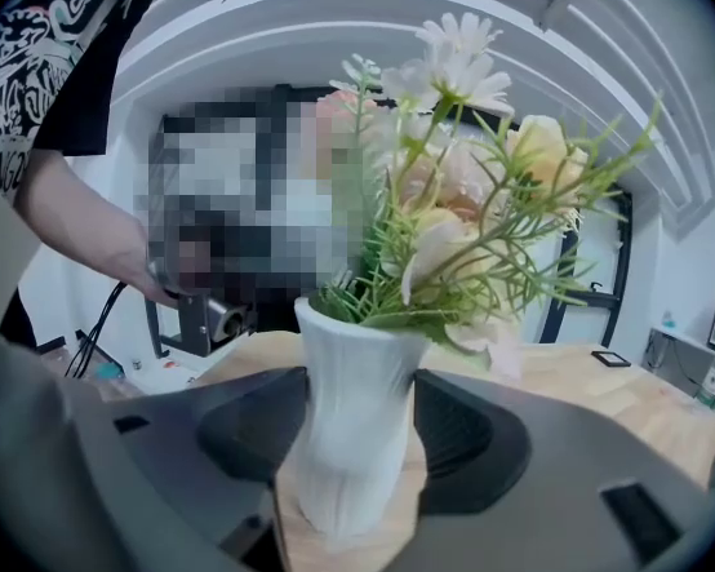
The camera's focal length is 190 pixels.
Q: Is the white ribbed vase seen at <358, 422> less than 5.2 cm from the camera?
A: No.
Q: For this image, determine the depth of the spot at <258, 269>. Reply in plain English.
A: Depth: 9.8 cm.
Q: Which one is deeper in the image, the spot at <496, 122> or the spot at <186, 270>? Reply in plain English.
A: The spot at <496, 122> is the more distant one.
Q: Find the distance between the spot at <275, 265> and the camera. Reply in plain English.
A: 9.6 cm or so.
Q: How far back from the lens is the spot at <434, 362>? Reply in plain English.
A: It's roughly 47.4 cm from the lens.
